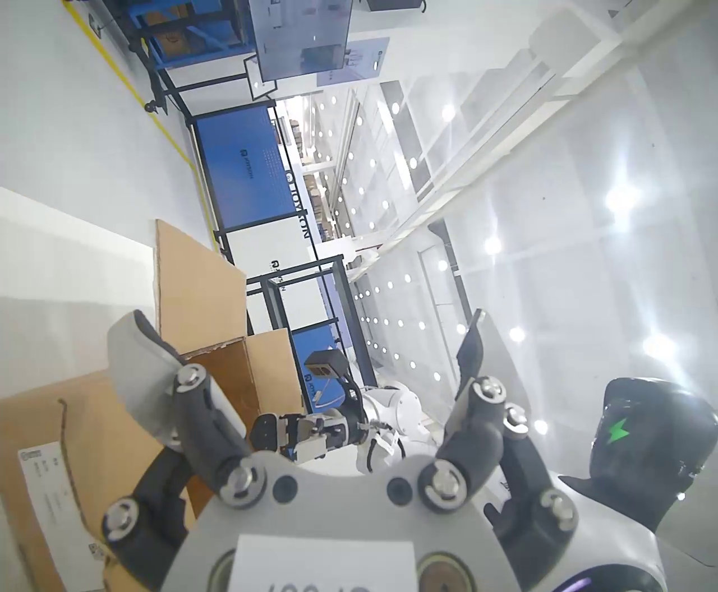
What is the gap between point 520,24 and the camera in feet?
8.87

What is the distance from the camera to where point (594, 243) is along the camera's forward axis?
3528 millimetres

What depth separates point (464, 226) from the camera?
5384 millimetres

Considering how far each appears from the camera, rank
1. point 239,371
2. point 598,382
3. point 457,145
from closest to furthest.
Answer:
point 239,371
point 598,382
point 457,145

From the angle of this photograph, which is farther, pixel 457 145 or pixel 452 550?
pixel 457 145

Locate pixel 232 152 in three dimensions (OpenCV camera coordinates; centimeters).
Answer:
(-130.4, -175.2, 310.5)

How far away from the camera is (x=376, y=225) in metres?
6.39

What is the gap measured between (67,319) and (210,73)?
3.54 meters

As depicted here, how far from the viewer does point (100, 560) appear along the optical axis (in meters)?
0.18

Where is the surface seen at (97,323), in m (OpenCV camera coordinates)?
(-0.340, 0.031, 0.356)

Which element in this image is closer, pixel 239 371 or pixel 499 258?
pixel 239 371

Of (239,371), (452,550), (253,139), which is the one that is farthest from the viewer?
(253,139)

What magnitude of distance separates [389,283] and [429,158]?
120.28 inches

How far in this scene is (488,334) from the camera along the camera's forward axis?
0.10 m

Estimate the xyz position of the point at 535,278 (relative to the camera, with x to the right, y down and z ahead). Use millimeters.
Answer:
(3149, -365, 4284)

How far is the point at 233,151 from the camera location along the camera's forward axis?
3.11m

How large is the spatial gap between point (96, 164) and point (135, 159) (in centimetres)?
49.2

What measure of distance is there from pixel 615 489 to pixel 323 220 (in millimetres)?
6195

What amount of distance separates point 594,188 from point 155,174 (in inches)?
199.45

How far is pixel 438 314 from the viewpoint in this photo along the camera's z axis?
20.514 ft

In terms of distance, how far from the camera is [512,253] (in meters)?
4.54

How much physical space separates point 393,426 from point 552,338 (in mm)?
5032

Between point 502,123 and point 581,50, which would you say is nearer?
point 581,50
